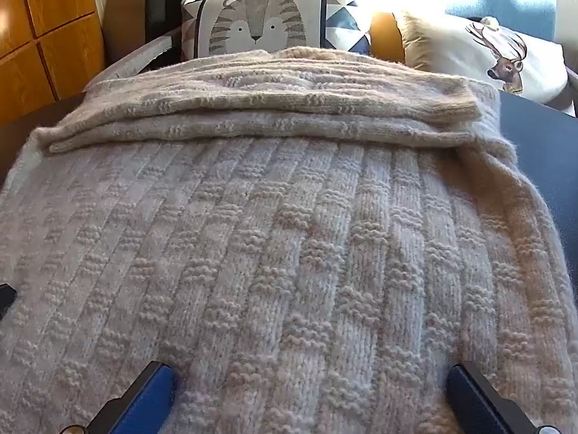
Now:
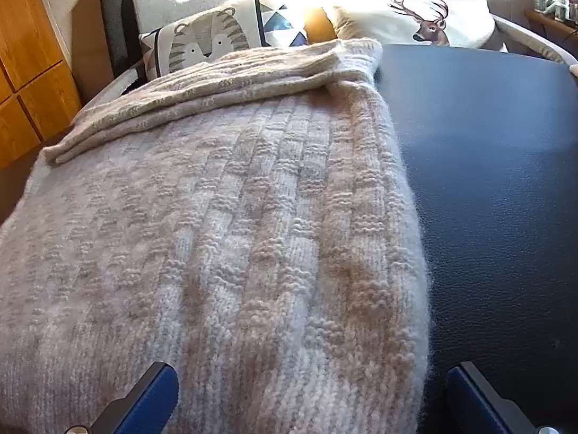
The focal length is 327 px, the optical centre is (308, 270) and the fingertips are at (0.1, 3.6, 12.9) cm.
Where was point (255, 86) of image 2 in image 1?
[362, 121]
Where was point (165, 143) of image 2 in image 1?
[212, 182]
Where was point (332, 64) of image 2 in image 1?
[470, 120]
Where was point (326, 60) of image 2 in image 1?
[465, 112]
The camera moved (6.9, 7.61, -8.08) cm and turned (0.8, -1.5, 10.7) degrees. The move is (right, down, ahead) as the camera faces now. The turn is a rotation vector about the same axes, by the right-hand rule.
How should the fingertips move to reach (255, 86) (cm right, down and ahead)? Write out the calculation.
In image 1: (362, 121)
Lens distortion: too large to triangulate
Depth ≈ 26.6 cm
Right of the camera ≈ -4.9 cm
Down from the camera ≈ -17.1 cm
From the fingertips = (right, down, depth) − fingertips = (-4.9, -17.1, 26.6) − (0.1, 3.6, 12.9) = (-5.0, -20.7, 13.7) cm
Between the fingers? no
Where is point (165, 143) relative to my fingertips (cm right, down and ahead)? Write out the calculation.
In image 1: (212, 182)
Lens distortion: too large to triangulate
Depth ≈ 24.8 cm
Right of the camera ≈ -12.4 cm
Down from the camera ≈ -11.0 cm
From the fingertips = (right, down, depth) − fingertips = (-12.4, -11.0, 24.8) − (0.1, 3.6, 12.9) = (-12.5, -14.6, 11.9) cm
Between the fingers? no
